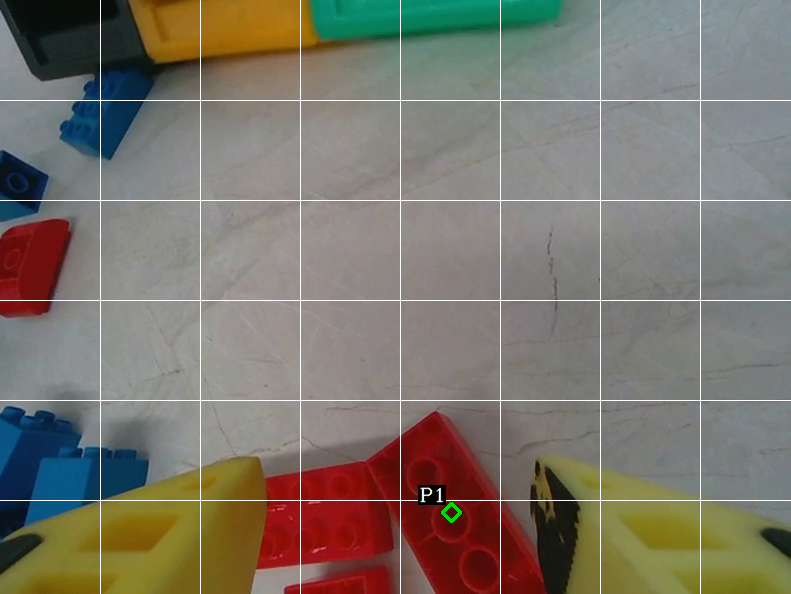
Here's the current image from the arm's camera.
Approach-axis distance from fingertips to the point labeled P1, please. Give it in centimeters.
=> 4.3
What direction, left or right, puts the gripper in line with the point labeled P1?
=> right
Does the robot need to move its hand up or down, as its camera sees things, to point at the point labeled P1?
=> down
